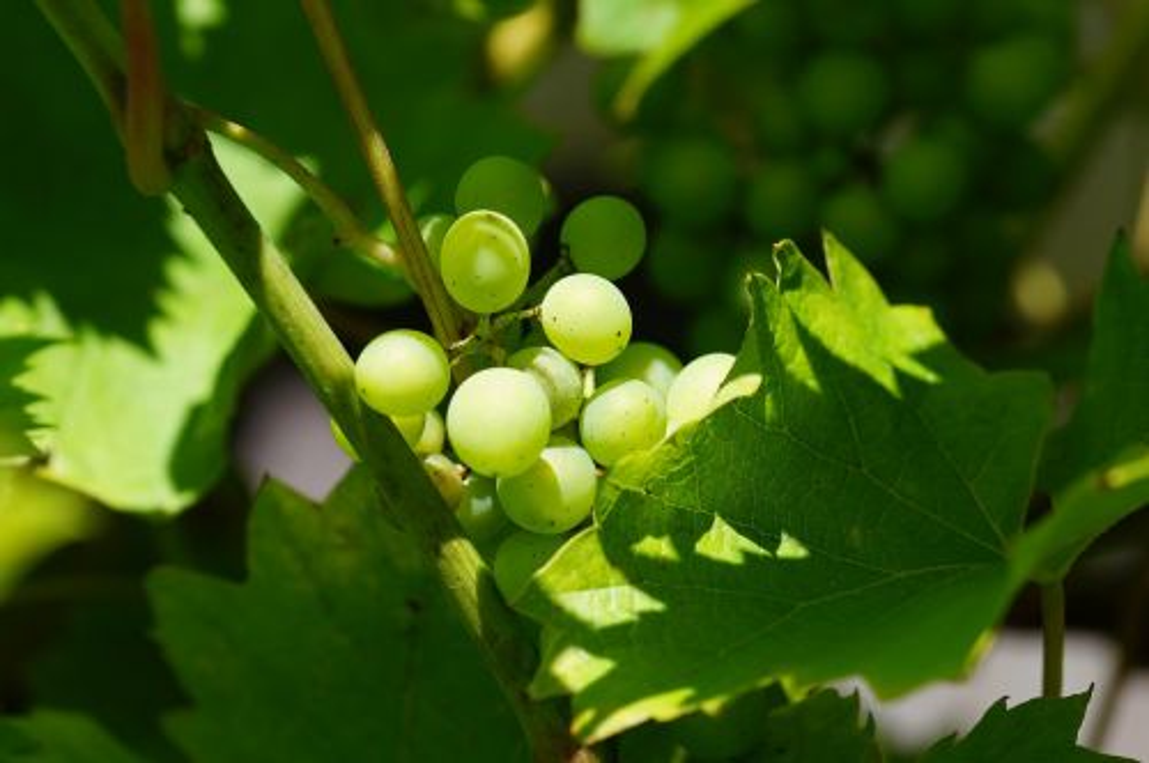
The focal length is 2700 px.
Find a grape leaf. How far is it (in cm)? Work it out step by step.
Pixel: (800, 515)
Edge pixels: (543, 695), (1026, 373)
Size in the image = √((1026 - 543)² + (695 - 373)²) = 580 px
Actual size ≈ 8.7 cm
Depth = focal length × actual size / size in the image = 2700 × 8.7 / 580 = 40.5 cm
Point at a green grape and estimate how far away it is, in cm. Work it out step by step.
Pixel: (499, 421)
Edge pixels: (486, 474), (511, 368)
Size in the image = √((511 - 486)² + (474 - 368)²) = 109 px
Actual size ≈ 1.5 cm
Depth = focal length × actual size / size in the image = 2700 × 1.5 / 109 = 37.2 cm
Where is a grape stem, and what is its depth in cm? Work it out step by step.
Pixel: (306, 185)
Edge pixels: (189, 106), (401, 267)
Size in the image = √((401 - 189)² + (267 - 106)²) = 266 px
Actual size ≈ 3.9 cm
Depth = focal length × actual size / size in the image = 2700 × 3.9 / 266 = 39.6 cm
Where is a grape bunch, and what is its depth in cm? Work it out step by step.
Pixel: (531, 373)
Edge pixels: (518, 584), (541, 180)
Size in the image = √((541 - 518)² + (584 - 180)²) = 405 px
Actual size ≈ 6.0 cm
Depth = focal length × actual size / size in the image = 2700 × 6.0 / 405 = 40.0 cm
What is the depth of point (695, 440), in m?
0.398
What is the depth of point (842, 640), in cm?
38.9
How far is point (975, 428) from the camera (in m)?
0.430
